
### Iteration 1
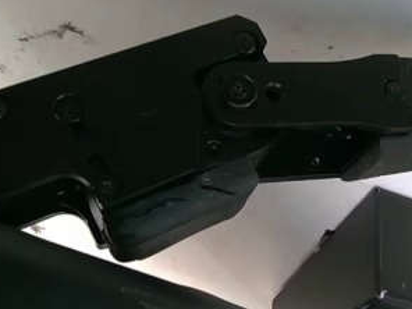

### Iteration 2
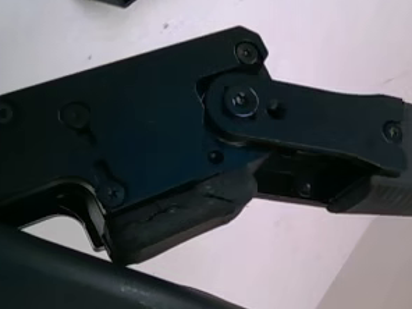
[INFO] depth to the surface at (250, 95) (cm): 8.8
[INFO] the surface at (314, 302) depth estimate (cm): 66.1
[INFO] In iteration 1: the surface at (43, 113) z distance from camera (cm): 8.0
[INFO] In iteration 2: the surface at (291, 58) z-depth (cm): 44.0
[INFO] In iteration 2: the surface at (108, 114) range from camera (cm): 8.4
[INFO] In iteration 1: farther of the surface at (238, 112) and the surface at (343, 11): surface at (343, 11)
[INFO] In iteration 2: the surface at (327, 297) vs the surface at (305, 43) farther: surface at (327, 297)
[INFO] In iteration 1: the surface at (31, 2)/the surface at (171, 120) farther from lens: surface at (31, 2)
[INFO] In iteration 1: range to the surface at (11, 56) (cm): 15.4
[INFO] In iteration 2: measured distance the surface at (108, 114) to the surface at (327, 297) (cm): 65.8
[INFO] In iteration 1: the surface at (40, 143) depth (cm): 7.8
